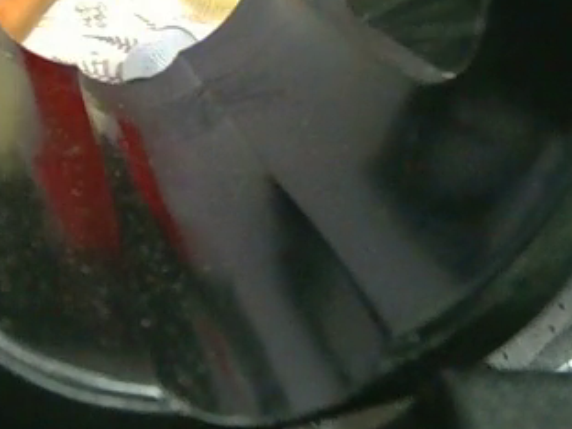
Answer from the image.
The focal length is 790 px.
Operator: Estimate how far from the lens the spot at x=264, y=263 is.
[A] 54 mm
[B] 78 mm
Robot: [B] 78 mm
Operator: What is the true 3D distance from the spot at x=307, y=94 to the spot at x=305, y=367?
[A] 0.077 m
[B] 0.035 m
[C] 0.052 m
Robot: [B] 0.035 m
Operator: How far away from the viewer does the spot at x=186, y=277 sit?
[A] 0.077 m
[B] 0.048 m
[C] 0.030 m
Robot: [A] 0.077 m
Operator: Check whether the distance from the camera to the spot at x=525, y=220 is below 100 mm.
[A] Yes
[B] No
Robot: [A] Yes
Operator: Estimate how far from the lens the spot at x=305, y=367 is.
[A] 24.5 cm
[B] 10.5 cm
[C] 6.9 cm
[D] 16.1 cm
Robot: [C] 6.9 cm
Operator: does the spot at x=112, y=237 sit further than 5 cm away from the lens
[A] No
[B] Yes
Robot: [B] Yes
